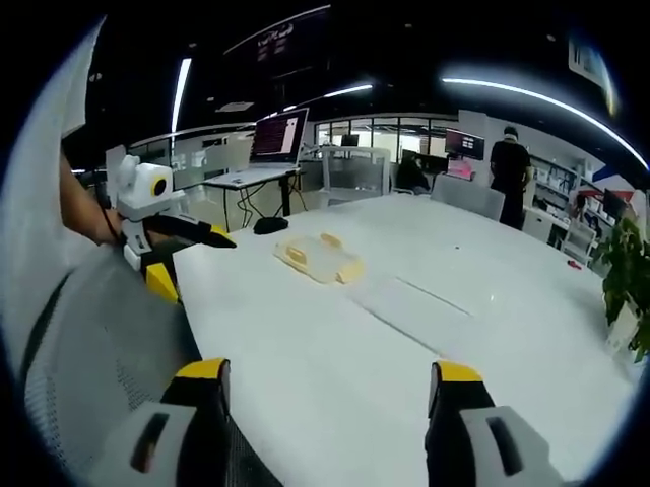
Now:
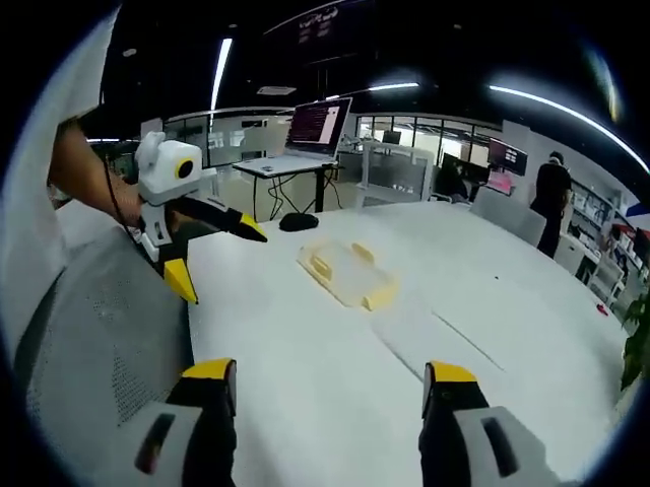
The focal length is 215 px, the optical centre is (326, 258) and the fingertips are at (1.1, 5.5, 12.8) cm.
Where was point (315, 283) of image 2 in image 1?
[291, 270]
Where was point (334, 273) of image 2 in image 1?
[308, 258]
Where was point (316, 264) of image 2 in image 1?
[291, 253]
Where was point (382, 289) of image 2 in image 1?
[351, 266]
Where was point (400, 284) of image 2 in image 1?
[369, 262]
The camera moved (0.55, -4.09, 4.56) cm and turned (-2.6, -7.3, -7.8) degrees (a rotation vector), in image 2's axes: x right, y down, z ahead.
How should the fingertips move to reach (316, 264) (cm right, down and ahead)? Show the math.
Match in image 1: (291, 253)
Lens distortion: small
With the camera's turn undone = (291, 253) rotated by (2.6, 7.3, 7.8) degrees = (320, 241)
Parallax in y = 241 − 264 = -23 px
Pixels from centre = 241 − 258 = -17 px
Depth = (focal length × move down − pixels from centre × move ahead) ÷ parallax = (215 × (-4.09) − (-17) × 4.56) ÷ (-23) = (-879.35 − (-77.52)) ÷ (-23) = -801.83 ÷ (-23) = 34.9 cm
Right of the camera = (x − centre x) × depth ÷ focal length = (316 − 326) × 34.9 ÷ 215 = -1.6 cm
Down from the camera = (y − centre y) × depth ÷ focal length = (264 − 258) × 34.9 ÷ 215 = 1.0 cm
Offset = (right, down, depth) − fingertips = (-1.6, 1.0, 34.9) − (1.1, 5.5, 12.8) = (-2.7, -4.5, 22.1) cm
Between the fingers? no
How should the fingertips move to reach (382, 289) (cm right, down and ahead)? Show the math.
Match in image 1: (351, 266)
Lens distortion: small
With the camera's turn undone = (351, 266) rotated by (2.6, 7.3, 7.8) degrees = (379, 262)
Parallax in y = 262 − 289 = -27 px
Pixels from centre = 262 − 258 = 4 px
Depth = (focal length × move down − pixels from centre × move ahead) ÷ parallax = (215 × (-4.09) − 4 × 4.56) ÷ (-27) = (-879.35 − 18.24) ÷ (-27) = -897.59 ÷ (-27) = 33.2 cm
Right of the camera ≈ 8.9 cm
Down from the camera ≈ 4.9 cm
Offset = (right, down, depth) − fingertips = (8.9, 4.9, 33.2) − (1.1, 5.5, 12.8) = (7.8, -0.6, 20.4) cm
Between the fingers? no
